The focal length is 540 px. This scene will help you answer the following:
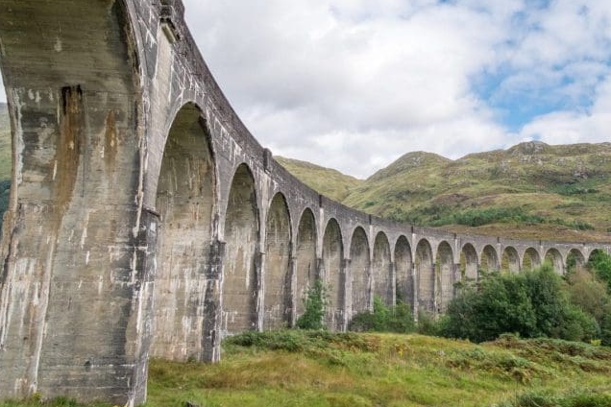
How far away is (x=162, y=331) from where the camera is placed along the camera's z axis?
14469 mm

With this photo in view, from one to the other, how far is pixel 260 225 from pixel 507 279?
16983mm

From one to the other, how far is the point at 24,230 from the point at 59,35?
303 cm

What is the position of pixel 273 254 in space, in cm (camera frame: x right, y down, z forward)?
(-126, 208, 2275)

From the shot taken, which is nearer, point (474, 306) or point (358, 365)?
point (358, 365)

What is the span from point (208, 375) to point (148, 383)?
1.42m

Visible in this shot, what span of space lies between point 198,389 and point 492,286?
833 inches

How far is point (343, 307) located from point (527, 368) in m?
12.9

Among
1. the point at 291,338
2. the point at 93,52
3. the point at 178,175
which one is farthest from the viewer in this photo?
the point at 291,338

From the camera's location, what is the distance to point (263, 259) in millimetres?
18720

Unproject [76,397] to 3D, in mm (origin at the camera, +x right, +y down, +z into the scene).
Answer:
(-3333, 2837, 8667)

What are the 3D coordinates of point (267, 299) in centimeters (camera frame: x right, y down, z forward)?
(-150, 392, 2313)

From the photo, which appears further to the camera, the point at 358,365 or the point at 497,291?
the point at 497,291

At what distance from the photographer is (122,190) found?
354 inches

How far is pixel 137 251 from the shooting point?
29.4 feet

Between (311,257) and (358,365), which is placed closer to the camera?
(358,365)

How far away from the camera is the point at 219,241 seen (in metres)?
14.2

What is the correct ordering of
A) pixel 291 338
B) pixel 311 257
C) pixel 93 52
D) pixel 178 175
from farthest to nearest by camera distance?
1. pixel 311 257
2. pixel 291 338
3. pixel 178 175
4. pixel 93 52

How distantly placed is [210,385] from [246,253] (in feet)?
22.0

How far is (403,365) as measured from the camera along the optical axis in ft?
55.0

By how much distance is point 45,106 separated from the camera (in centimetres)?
880

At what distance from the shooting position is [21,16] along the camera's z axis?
778 centimetres

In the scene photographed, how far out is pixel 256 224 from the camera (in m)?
18.2
